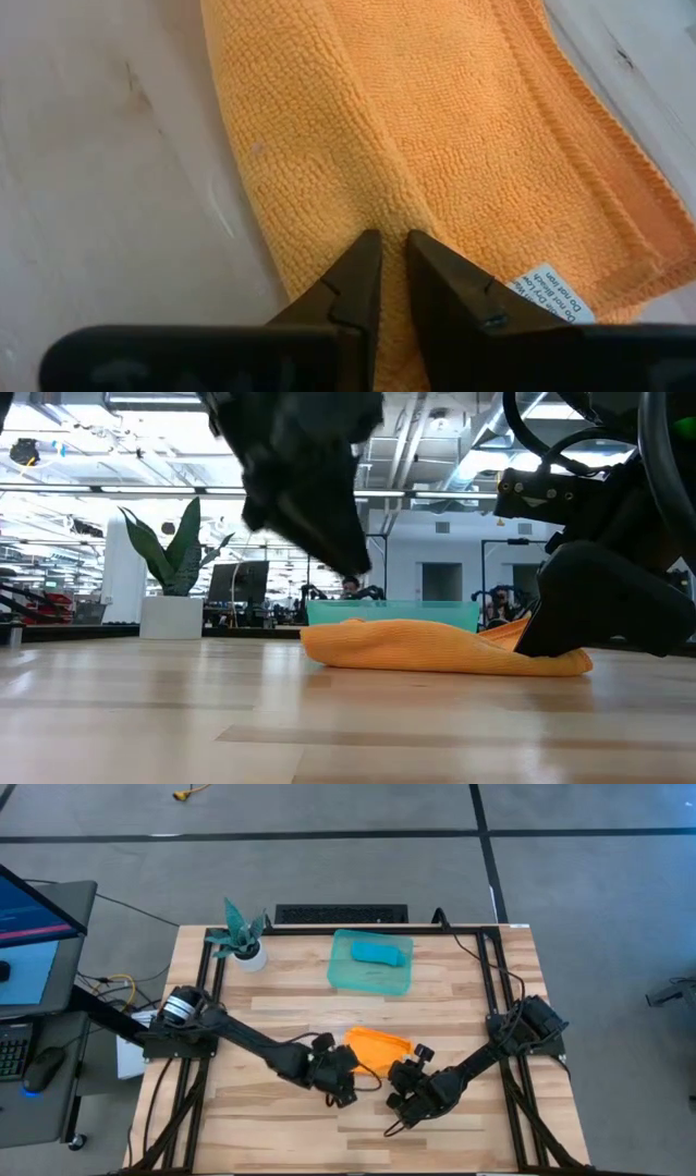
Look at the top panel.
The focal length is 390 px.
Need depth of the orange towel at (390, 218) from the camera. Roughly is fine.

4 inches, roughly.

Need depth of the white label at (555, 294) from the camera. Roughly is fine.

5 inches, roughly.

hmm, the white label at (555, 294)... left of my hand or right?

The white label at (555, 294)? right.

